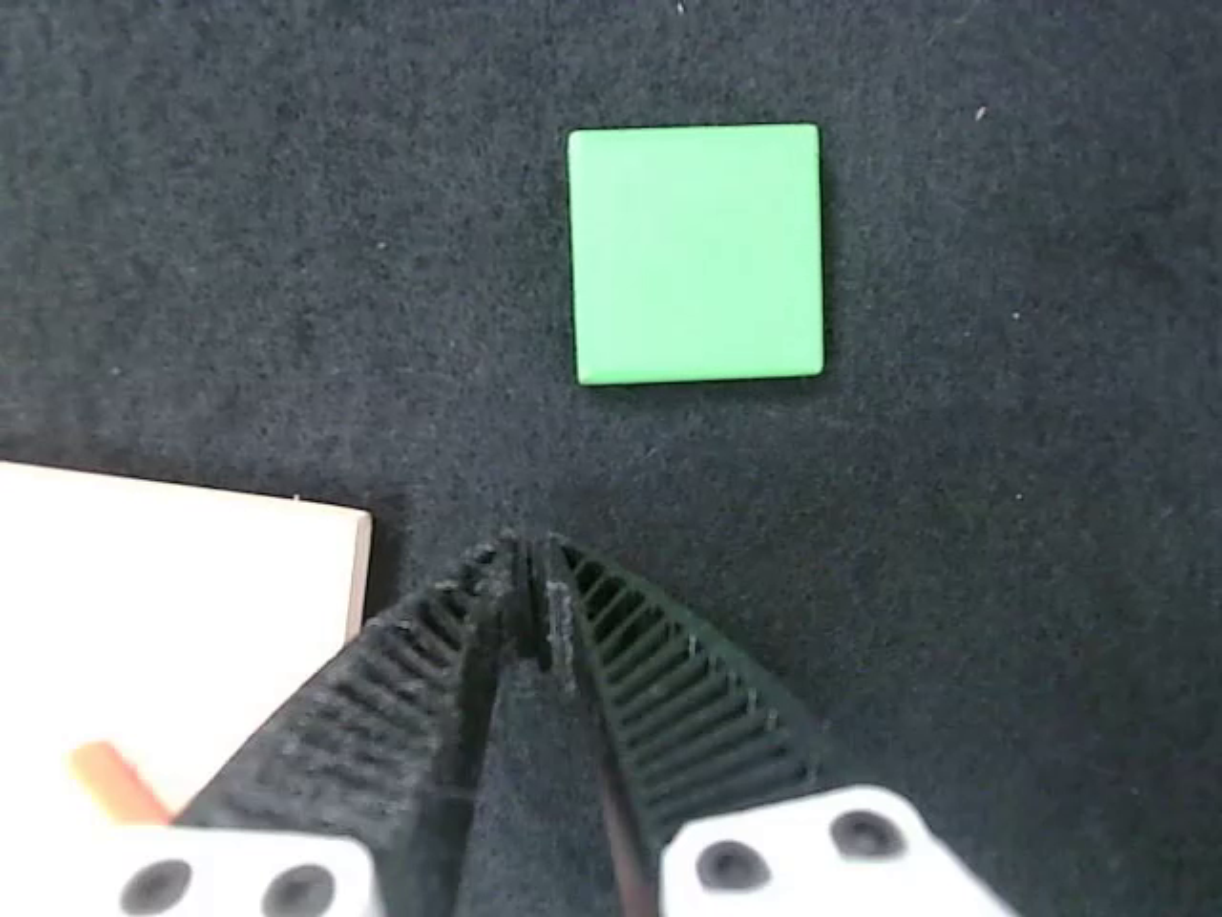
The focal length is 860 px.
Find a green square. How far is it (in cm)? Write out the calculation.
Position in the image: (695, 253)
Edges: (692, 126), (700, 380)
Size in the image = √((700 − 692)² + (380 − 126)²) = 254 px
Real size ≈ 3.6 cm
Distance = focal length × real size ÷ size in the image = 860 × 3.6 ÷ 254 = 12.2 cm
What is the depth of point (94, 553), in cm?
13.3
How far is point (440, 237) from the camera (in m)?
0.134
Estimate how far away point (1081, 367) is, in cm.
13.5
